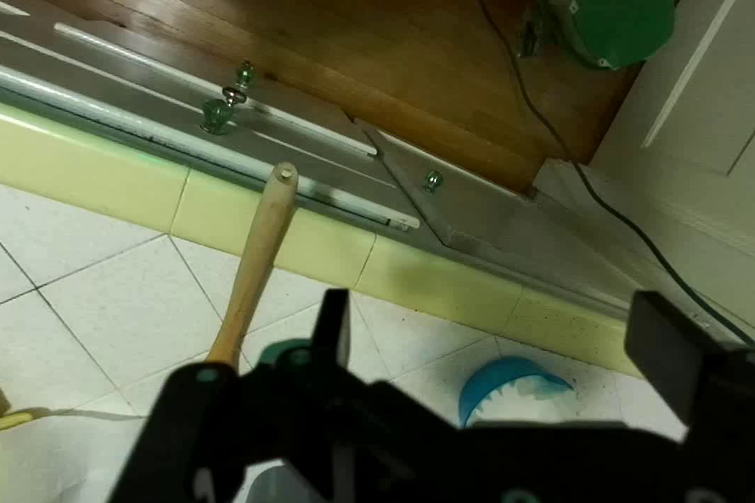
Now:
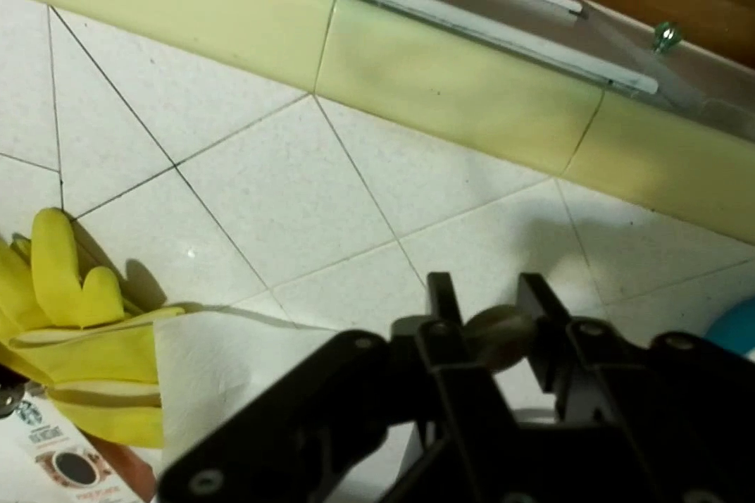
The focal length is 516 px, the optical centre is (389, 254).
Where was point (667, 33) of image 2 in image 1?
[432, 179]
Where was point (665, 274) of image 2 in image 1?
[430, 353]
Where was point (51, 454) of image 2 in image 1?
out of view
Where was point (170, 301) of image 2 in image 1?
[14, 408]
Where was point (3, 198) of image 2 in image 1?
out of view
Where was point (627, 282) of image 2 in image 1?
[406, 361]
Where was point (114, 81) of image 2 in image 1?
out of view
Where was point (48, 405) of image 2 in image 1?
out of view
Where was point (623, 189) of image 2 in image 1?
[396, 297]
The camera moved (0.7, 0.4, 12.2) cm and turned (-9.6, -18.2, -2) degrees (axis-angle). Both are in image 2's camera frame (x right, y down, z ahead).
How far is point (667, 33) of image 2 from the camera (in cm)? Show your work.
Match in image 1: (432, 179)
Lens distortion: small
Without the rotation = (432, 179) rotated by (9.6, 18.2, 2) degrees = (618, 81)
Parallax in x = 618 − 667 = -49 px
Pixels from centre = 618 − 389 = 229 px
Depth = (focal length × move right − pixels from centre × move ahead) / parallax = (516 × 0.7 − 229 × 12.2) / (-49) = (361.2 − 2793.8) / (-49) = -2432.6 / (-49) = 49.6 cm
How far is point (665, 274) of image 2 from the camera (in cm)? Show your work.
Match in image 1: (430, 353)
Lens distortion: small
Without the rotation = (430, 353) rotated by (9.6, 18.2, 2) degrees = (601, 273)
Parallax in x = 601 − 665 = -64 px
Pixels from centre = 601 − 389 = 212 px
Depth = (focal length × move right − pixels from centre × move ahead) / parallax = (516 × 0.7 − 212 × 12.2) / (-64) = (361.2 − 2586.4) / (-64) = -2225.2 / (-64) = 34.8 cm
